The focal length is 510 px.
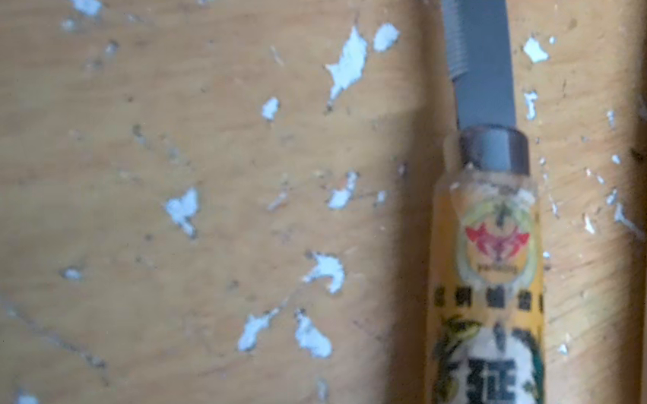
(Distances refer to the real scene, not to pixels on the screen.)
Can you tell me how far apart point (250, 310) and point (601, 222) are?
81 millimetres

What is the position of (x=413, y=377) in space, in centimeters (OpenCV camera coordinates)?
(1.8, 3.3, 9.8)

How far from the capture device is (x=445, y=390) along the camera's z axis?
79 millimetres

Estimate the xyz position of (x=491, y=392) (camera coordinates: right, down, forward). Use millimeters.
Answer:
(27, 29, 76)

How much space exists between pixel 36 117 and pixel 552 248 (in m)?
0.097

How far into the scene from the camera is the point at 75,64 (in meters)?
0.101

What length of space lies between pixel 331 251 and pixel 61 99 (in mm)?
48

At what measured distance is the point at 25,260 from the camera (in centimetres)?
9.4

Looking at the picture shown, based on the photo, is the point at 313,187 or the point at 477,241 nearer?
the point at 477,241

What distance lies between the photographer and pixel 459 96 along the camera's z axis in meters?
0.092

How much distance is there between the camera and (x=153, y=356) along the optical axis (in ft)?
0.305

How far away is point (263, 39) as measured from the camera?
10.7 centimetres

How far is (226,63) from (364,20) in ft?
0.094

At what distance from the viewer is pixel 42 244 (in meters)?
0.095

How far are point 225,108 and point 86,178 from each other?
2.4cm

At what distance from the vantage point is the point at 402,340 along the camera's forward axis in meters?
0.099

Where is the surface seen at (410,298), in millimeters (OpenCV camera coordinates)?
(18, 18, 101)

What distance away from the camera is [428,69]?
4.39 inches

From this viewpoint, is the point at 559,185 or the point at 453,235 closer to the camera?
the point at 453,235
